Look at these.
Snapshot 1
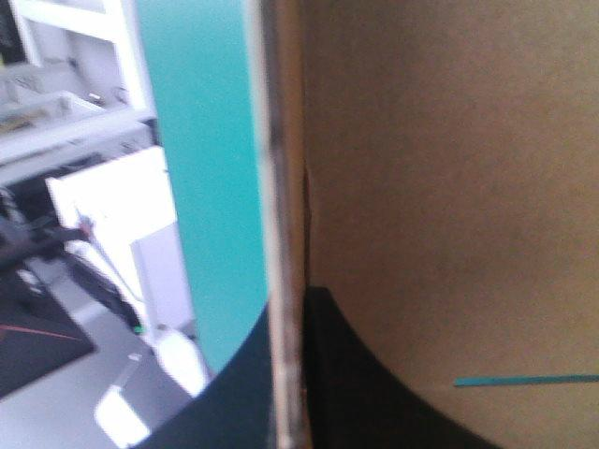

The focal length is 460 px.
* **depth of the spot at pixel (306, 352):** 4.0 inches
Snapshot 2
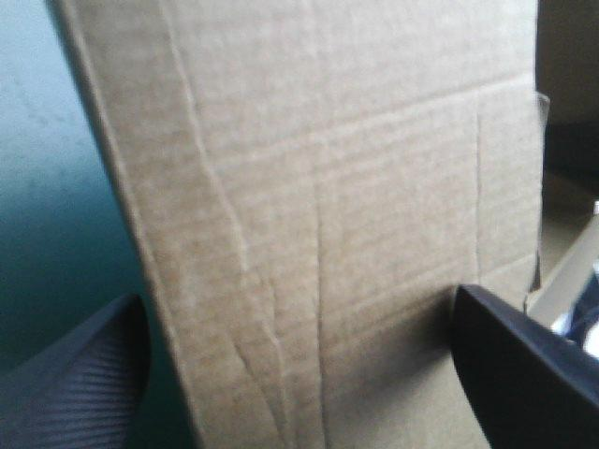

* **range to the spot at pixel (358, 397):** 4.5 inches
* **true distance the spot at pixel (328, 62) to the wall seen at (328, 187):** 1.0 inches
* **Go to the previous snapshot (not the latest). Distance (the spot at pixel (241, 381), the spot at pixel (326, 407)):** 0.6 inches
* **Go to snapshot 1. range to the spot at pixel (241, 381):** 3.0 inches
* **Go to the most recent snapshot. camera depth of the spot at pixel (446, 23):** 3.9 inches
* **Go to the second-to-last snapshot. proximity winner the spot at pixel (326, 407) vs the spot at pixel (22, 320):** the spot at pixel (326, 407)
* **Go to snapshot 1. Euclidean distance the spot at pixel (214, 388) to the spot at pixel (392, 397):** 1.1 inches
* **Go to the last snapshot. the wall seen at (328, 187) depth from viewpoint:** 3.8 inches
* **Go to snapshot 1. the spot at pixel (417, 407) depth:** 2.7 inches
